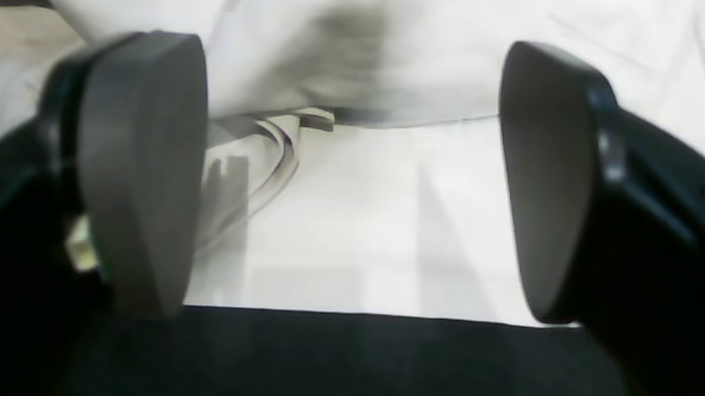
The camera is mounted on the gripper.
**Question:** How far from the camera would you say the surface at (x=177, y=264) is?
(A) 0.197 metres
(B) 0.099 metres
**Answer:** B

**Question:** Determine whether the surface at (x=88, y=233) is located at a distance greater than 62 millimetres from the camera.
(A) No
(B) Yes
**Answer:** B

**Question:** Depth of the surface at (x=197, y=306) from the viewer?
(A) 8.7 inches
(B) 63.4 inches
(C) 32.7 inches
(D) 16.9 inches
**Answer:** A

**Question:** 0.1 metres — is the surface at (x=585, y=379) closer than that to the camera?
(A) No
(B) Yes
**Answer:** A

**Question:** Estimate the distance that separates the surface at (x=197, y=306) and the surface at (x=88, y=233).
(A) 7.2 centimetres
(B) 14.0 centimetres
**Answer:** B

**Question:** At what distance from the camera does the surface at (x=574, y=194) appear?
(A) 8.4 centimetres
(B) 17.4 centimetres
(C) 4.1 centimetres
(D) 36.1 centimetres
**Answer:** A

